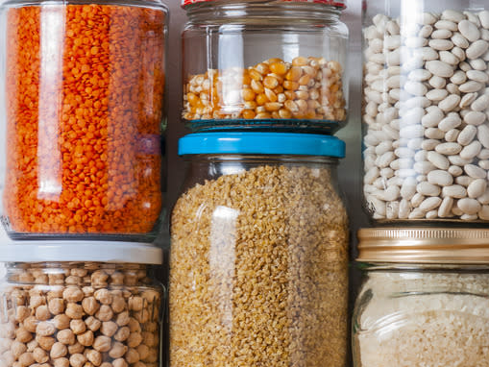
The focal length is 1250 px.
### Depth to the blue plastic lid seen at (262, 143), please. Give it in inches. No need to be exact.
Approximately 26 in.

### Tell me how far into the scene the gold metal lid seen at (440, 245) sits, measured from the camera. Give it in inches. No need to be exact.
Approximately 25 in.

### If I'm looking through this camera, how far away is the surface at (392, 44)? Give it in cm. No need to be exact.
Approximately 66 cm.

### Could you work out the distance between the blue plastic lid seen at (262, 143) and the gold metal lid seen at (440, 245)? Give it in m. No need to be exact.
Approximately 0.11 m.

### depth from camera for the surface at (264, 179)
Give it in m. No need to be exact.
Approximately 0.65 m.

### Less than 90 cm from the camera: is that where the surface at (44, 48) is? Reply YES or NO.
YES.

